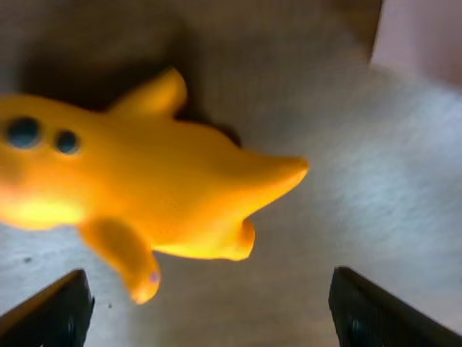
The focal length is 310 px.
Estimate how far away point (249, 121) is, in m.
0.18
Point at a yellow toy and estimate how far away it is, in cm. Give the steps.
Location: (123, 173)
Edge pixels: (11, 95), (245, 257)
Size in pixels = sqrt((245 - 11)^2 + (257 - 95)^2) = 285 px
Physical size: about 12.8 cm
Distance from the camera = focal length * physical size / size in pixels = 310 * 12.8 / 285 = 13.9 cm
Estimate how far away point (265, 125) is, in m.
0.18
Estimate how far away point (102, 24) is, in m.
0.15
